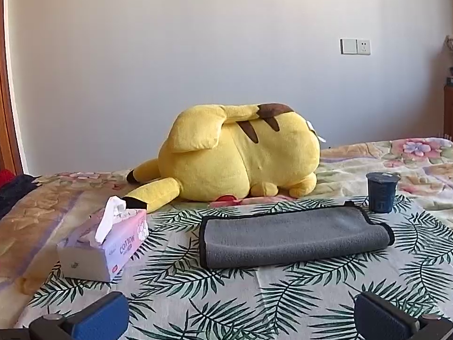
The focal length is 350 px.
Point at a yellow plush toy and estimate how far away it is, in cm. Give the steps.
Pixel: (257, 149)
Edges: (216, 105), (225, 194)
Size in the image = sqrt((225 - 216)**2 + (194 - 105)**2) = 89 px
Actual size ~ 20.7 cm
Distance from the camera = focal length * actual size / size in the image = 350 * 20.7 / 89 = 81.4 cm
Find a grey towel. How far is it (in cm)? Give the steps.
Pixel: (294, 236)
Edges: (199, 245), (389, 227)
Size in the image = sqrt((389 - 199)**2 + (245 - 227)**2) = 191 px
Actual size ~ 28.2 cm
Distance from the camera = focal length * actual size / size in the image = 350 * 28.2 / 191 = 51.7 cm
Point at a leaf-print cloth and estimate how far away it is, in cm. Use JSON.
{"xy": [268, 328], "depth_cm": 35.4}
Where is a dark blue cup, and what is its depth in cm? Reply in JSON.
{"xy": [383, 183], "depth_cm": 60.4}
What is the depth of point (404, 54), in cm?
162.9
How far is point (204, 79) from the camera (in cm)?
164.5
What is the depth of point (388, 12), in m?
1.542
